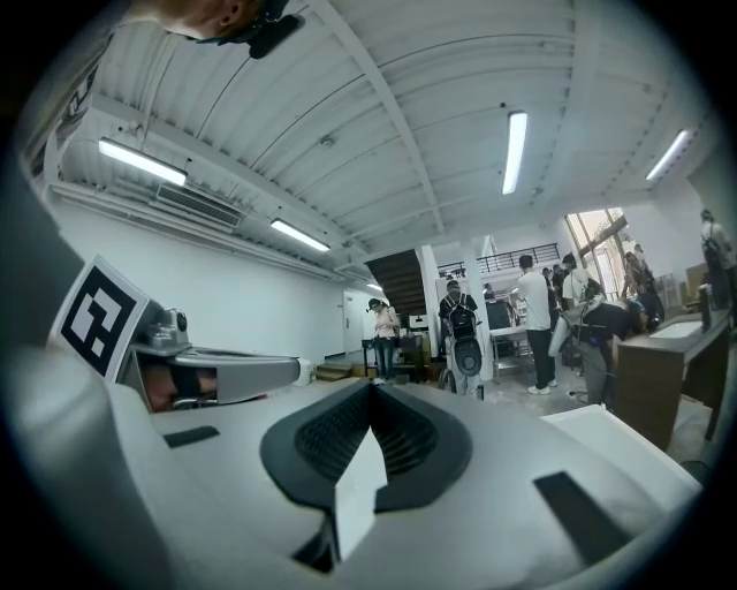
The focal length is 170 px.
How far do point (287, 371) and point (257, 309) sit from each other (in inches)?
141.61

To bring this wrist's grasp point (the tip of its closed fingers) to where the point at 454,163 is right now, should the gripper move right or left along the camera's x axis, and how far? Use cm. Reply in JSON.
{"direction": "right", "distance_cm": 106.0}

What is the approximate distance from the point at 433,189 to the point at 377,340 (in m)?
2.419

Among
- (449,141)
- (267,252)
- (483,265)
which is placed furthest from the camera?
(483,265)

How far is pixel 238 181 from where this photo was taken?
1.508 metres

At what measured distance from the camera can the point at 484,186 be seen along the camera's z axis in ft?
6.759

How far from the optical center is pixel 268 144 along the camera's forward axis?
1.327 meters

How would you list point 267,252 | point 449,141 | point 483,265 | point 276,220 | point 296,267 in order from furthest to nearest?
point 483,265 > point 296,267 > point 267,252 > point 276,220 > point 449,141

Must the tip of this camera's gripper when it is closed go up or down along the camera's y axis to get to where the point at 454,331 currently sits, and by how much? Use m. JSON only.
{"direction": "down", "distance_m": 0.406}

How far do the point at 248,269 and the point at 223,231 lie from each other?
0.943 m

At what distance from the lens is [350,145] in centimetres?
150.8

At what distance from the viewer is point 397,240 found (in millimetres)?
3504

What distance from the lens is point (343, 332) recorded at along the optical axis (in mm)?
5175

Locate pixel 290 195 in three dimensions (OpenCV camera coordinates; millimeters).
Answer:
(-1078, -1345, 2096)

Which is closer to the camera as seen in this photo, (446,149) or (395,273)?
(446,149)

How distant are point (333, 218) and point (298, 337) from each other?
2.690 m

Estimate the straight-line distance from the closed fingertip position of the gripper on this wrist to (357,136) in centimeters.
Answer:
209.3

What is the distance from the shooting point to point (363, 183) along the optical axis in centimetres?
207.7

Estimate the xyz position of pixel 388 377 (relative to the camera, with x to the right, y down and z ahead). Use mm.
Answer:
(310, 1333, 2567)

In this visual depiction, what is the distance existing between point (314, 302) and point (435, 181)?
3739 mm

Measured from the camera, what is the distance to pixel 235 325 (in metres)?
2.626

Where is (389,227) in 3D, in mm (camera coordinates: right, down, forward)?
(397, -1247, 3187)

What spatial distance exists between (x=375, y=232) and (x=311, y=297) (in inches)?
90.96

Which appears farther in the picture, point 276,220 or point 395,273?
point 395,273

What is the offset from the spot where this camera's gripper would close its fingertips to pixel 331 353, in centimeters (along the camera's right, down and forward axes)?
(-103.4, 160.6, 446.1)

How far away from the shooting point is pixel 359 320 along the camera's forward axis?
19.491ft

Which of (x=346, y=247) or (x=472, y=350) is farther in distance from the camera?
(x=346, y=247)
